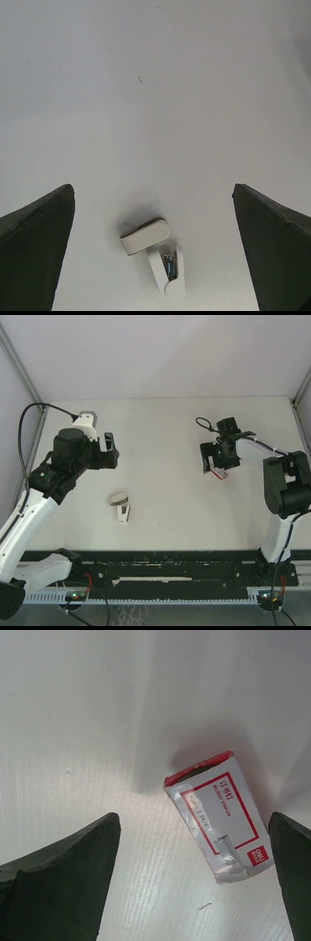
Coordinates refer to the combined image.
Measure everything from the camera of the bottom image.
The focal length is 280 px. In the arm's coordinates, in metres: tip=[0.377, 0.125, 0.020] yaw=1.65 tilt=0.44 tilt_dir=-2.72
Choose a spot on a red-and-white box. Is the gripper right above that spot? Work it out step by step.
Red-and-white box: at (218, 818)
Spot straight below the gripper: (194, 817)
Error right in the picture ≈ 0.015 m
Error up in the picture ≈ 0.007 m
Picture right, in the arm's axes = (cos(yaw), sin(yaw)) = (cos(1.65), sin(1.65)) = (-0.079, 0.997)
Picture up, in the arm's axes = (-sin(yaw), cos(yaw)) = (-0.997, -0.079)
Move = error right × picture right + error up × picture up = 0.015 × (-0.079, 0.997) + 0.007 × (-0.997, -0.079) = (-0.008, 0.014) m
Target = tip + move = (0.377, 0.125) + (-0.008, 0.014) = (0.369, 0.139) m
Length of the move = √((-0.008)² + 0.014²) = 0.016 m
Lined up (within 0.02 m)? 0.016 < 0.02, so yes
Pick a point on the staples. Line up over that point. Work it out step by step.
Staples: at (226, 860)
Spot straight below the gripper: (194, 817)
Error right in the picture ≈ 0.020 m
Error up in the picture ≈ -0.019 m
Picture right, in the arm's axes = (cos(yaw), sin(yaw)) = (cos(1.65), sin(1.65)) = (-0.079, 0.997)
Picture up, in the arm's axes = (-sin(yaw), cos(yaw)) = (-0.997, -0.079)
Move = error right × picture right + error up × picture up = 0.020 × (-0.079, 0.997) + (-0.019) × (-0.997, -0.079) = (0.017, 0.021) m
Target = tip + move = (0.377, 0.125) + (0.017, 0.021) = (0.394, 0.146) m
Length of the move = √(0.017² + 0.021²) = 0.027 m
Lined up already (within 0.02 m)? 0.027 ≥ 0.02, so no
